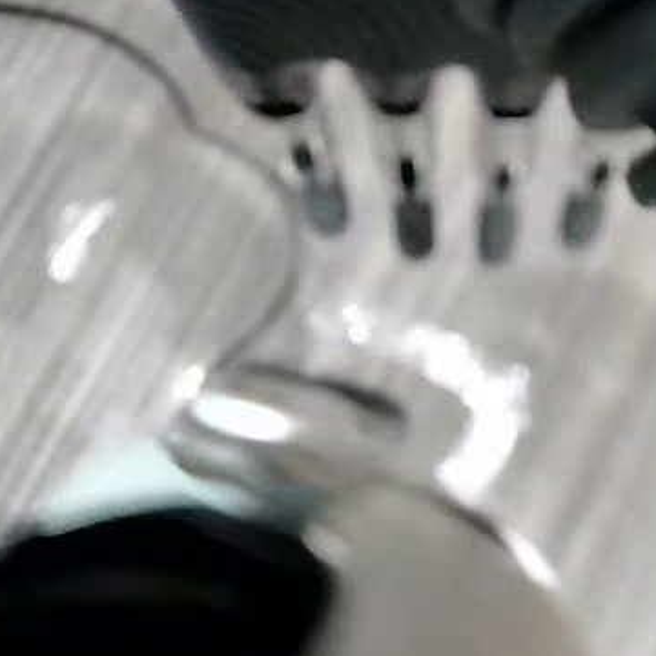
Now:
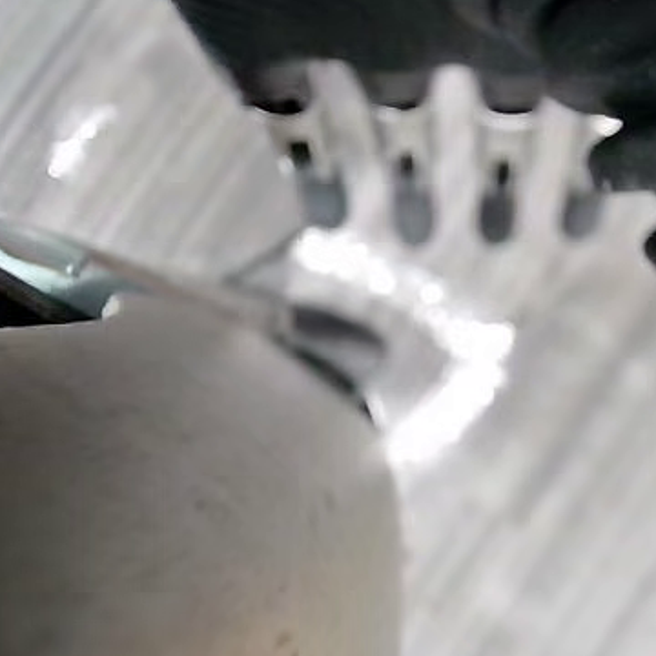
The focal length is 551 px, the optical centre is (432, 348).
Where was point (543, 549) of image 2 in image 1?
[582, 585]
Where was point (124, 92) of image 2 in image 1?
[121, 184]
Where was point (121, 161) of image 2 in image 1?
[123, 255]
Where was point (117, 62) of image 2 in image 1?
[110, 159]
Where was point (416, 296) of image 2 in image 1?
[431, 353]
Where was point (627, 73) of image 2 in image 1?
on the gripper
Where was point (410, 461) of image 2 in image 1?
hidden
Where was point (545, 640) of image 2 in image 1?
out of view
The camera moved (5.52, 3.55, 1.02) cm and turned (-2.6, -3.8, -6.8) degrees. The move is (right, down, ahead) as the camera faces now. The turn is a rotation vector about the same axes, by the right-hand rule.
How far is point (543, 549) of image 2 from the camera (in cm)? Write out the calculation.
Match in image 1: (582, 585)
Lens distortion: small
Corrected for the turn = (582, 585) rotated by (2.6, 3.8, 6.8) degrees = (591, 578)
Parallax in x = 591 − 543 = 48 px
Pixels from centre = 591 − 432 = 159 px
Depth = (focal length × move right − pixels from centre × move ahead) / parallax = (551 × 5.52 − 159 × 1.02) / 48 = (3041.52 − 162.18) / 48 = 2879.34 / 48 = 60.0 cm
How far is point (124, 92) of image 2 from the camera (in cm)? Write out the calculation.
Match in image 1: (121, 184)
Lens distortion: small
Corrected for the turn = (121, 184) rotated by (2.6, 3.8, 6.8) degrees = (185, 129)
Parallax in x = 185 − 124 = 61 px
Pixels from centre = 185 − 432 = -247 px
Depth = (focal length × move right − pixels from centre × move ahead) / parallax = (551 × 5.52 − (-247) × 1.02) / 61 = (3041.52 − (-251.94)) / 61 = 3293.46 / 61 = 54.0 cm
